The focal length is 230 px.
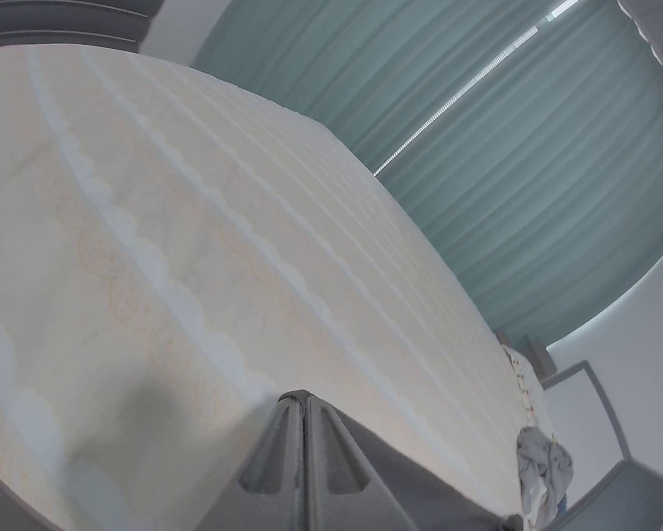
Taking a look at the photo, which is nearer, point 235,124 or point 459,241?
point 235,124

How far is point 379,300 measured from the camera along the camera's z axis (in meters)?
0.251

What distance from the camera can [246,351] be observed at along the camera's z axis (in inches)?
4.13

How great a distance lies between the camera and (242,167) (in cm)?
21.7

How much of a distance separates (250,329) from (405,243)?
1.665ft

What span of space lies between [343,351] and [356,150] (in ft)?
4.443

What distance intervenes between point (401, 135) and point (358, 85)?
0.371 meters

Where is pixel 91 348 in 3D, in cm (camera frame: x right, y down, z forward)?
(-8.6, 2.9, 5.4)

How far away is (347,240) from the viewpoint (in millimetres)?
289

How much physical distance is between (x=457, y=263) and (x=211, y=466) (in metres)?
1.533

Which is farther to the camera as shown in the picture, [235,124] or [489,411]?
[489,411]

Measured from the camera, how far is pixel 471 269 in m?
1.343

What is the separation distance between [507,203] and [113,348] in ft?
5.181

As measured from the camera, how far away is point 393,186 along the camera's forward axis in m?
1.314

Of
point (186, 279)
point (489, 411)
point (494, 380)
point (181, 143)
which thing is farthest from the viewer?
point (494, 380)

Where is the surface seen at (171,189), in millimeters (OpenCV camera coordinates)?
(-103, -52, 129)

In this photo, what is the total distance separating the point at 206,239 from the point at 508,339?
6.368 ft

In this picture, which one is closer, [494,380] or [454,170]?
[494,380]

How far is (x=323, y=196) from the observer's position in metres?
0.329

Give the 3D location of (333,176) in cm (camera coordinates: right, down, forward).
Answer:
(0.7, -17.7, 45.5)

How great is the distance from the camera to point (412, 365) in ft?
0.730

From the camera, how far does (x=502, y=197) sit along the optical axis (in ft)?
3.768

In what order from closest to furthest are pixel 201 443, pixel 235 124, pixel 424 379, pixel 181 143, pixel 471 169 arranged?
1. pixel 201 443
2. pixel 181 143
3. pixel 424 379
4. pixel 235 124
5. pixel 471 169
